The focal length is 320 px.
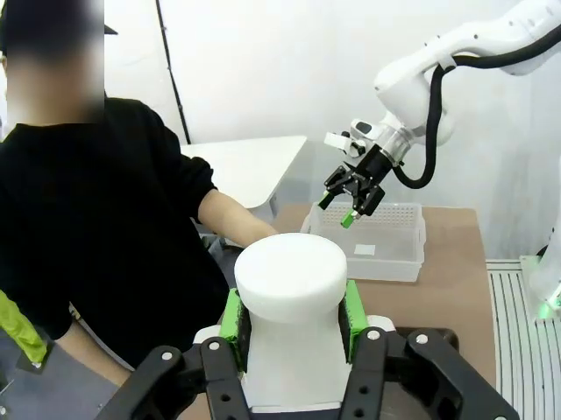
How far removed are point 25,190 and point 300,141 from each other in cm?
122.8

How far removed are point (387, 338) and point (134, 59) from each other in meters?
1.970

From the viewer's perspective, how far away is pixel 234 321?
0.117 m

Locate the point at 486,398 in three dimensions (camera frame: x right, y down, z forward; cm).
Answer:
(5.9, 5.1, 6.4)

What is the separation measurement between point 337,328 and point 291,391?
0.118 ft

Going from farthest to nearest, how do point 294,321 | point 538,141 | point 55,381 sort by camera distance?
point 55,381 → point 538,141 → point 294,321

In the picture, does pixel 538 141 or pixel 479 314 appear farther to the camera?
pixel 538 141

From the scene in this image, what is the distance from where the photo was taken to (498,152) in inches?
42.74

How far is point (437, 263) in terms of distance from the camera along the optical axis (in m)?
0.674

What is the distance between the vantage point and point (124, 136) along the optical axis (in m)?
0.474

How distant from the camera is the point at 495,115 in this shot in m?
1.006

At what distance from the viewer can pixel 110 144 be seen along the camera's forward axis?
0.449 meters

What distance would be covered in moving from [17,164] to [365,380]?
48.5cm

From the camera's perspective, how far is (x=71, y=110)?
0.355 metres

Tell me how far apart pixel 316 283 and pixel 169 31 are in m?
1.697

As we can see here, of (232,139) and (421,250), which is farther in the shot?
(232,139)

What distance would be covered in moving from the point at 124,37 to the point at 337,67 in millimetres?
1258

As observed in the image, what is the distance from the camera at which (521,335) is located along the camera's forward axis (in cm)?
50.6

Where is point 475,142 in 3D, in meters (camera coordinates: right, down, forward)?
(0.837, -0.310, 1.112)

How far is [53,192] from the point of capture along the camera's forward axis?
0.385m

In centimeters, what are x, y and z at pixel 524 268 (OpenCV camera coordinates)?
(65.6, 13.4, 64.1)

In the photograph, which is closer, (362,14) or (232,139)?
(362,14)

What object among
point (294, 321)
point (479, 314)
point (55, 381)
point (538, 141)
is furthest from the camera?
point (55, 381)
